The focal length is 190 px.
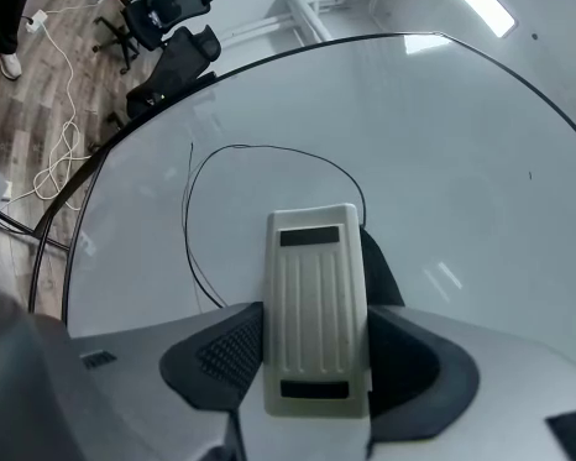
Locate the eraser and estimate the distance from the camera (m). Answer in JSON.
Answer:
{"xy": [313, 293], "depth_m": 0.088}

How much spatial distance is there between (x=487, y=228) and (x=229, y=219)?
0.199 m

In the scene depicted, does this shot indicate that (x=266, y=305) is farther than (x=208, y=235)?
No

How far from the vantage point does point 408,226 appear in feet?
0.359

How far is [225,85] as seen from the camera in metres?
0.275

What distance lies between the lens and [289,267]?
96 millimetres

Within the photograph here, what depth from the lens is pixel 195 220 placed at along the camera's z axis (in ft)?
0.543

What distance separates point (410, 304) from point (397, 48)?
405 millimetres

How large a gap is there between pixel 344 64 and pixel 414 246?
28.5 centimetres

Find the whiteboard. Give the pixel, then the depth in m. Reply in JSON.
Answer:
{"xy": [483, 147], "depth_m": 0.108}

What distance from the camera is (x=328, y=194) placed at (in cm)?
13.6

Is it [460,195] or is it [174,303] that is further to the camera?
[174,303]

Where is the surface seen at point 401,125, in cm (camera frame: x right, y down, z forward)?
(10.6, -10.0, 14.2)

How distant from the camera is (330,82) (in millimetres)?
200

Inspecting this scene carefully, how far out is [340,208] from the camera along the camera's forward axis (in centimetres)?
9.7

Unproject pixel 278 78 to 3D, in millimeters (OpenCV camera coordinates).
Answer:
(-21, -232, 238)

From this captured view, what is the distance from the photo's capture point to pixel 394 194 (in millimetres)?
120

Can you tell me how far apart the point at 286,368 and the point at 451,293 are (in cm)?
10.3

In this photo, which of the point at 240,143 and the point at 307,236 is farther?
the point at 240,143
